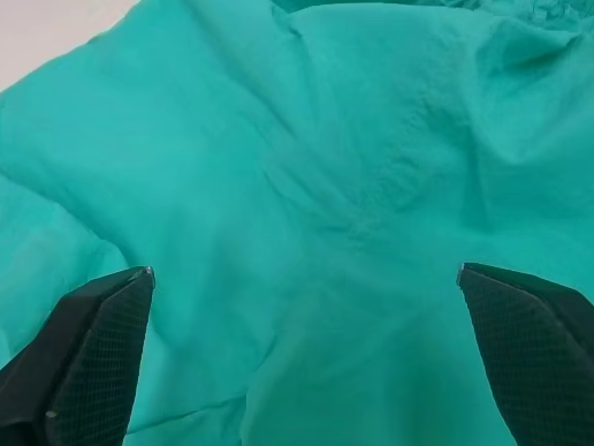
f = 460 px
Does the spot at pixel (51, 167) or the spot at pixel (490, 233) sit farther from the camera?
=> The spot at pixel (51, 167)
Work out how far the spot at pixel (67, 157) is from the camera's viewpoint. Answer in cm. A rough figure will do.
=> 19 cm
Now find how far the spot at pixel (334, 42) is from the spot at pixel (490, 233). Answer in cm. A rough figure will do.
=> 9 cm
